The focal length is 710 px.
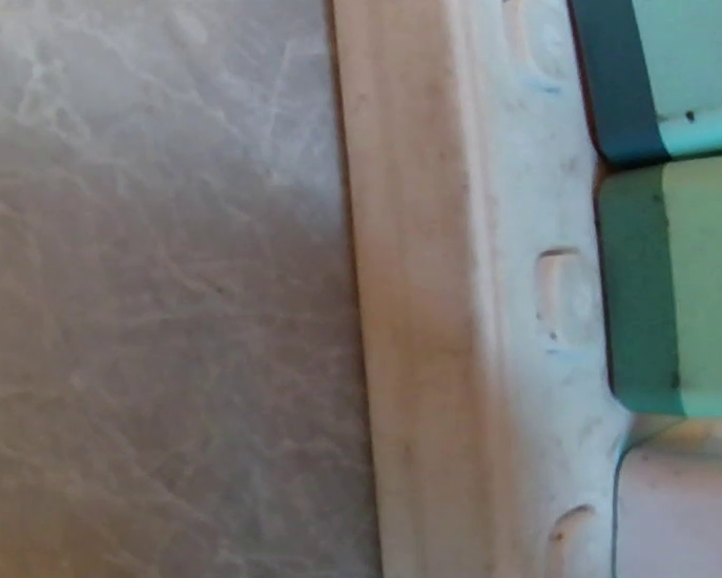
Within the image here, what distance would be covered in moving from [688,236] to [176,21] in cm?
8.4

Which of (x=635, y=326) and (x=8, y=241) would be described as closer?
(x=8, y=241)

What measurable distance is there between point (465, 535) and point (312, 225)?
53 mm

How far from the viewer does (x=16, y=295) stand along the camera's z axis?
80mm

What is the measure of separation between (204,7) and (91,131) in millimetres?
28

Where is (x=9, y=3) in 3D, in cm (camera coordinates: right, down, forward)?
(-4.7, -4.0, 8.0)

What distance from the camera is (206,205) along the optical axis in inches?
3.91

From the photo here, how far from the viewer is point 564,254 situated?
0.104 meters

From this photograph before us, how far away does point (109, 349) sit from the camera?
88mm

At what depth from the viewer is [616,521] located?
0.112 m

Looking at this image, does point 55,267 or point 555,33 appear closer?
point 55,267

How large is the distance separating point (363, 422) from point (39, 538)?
0.057 meters

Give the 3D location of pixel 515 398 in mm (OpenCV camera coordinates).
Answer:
(22, 15, 97)

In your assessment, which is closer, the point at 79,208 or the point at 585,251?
the point at 79,208

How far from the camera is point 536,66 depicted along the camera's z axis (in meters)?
0.104

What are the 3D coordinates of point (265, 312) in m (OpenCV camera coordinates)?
(-0.014, 0.003, 0.105)

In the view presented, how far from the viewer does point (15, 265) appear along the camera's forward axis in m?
0.080

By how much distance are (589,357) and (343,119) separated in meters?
0.056

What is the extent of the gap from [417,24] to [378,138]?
19 mm

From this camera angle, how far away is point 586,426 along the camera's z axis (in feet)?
0.352

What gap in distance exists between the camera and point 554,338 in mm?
101
